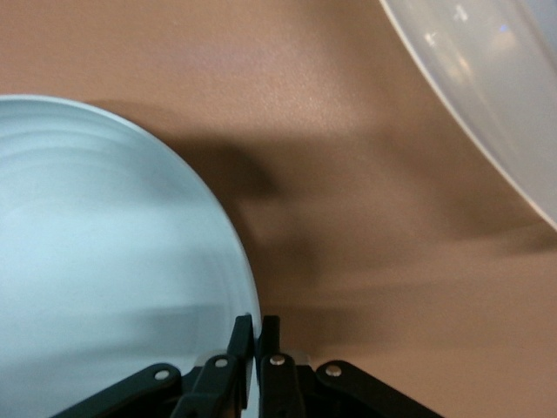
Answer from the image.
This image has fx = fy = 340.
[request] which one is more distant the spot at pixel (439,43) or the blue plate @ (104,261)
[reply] The blue plate @ (104,261).
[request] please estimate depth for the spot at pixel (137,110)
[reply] About 149mm.
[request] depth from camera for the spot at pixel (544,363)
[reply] About 170mm.
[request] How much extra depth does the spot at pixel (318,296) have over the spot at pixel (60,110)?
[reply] About 29mm.
